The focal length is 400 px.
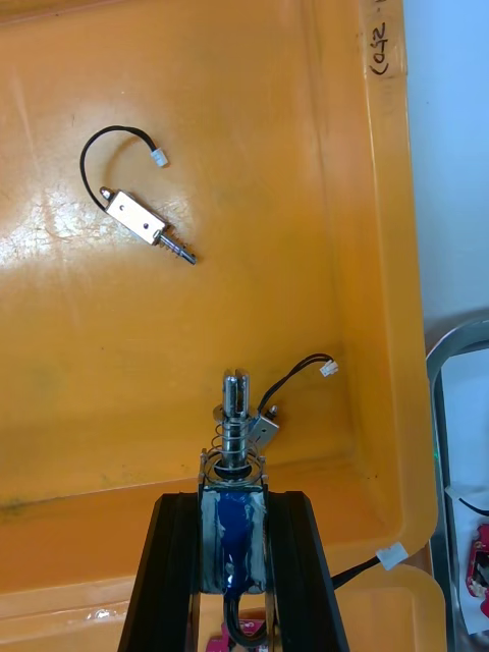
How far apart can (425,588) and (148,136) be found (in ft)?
0.886

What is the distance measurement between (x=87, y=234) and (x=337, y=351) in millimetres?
158

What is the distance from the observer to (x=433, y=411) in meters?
0.238

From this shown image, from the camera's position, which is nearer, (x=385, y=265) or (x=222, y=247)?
(x=385, y=265)

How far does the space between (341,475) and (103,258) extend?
18.9 centimetres

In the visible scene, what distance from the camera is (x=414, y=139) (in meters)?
0.213

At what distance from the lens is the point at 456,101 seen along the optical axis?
0.208 meters

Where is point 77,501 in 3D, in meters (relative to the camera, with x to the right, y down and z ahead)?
(-0.102, 0.120, 0.257)

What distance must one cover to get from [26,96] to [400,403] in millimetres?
239

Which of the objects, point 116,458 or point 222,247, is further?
point 116,458

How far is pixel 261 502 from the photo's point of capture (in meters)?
0.091

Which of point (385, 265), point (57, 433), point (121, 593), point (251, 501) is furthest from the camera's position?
point (57, 433)

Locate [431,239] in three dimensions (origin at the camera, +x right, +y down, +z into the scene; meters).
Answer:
(0.111, -0.043, 0.224)

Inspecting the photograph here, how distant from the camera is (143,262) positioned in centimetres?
22.5

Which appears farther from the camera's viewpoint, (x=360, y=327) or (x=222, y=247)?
(x=222, y=247)

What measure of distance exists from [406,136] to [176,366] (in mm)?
166

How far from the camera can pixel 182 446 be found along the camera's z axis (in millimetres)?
252

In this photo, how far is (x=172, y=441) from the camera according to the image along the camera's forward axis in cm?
25.1

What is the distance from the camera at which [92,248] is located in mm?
223

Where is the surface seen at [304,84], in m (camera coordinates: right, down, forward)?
(0.036, -0.120, 0.205)

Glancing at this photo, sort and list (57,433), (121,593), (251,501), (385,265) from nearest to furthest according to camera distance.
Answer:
(251,501)
(385,265)
(121,593)
(57,433)

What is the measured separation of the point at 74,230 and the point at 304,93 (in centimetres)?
14.3

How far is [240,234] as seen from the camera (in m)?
0.222
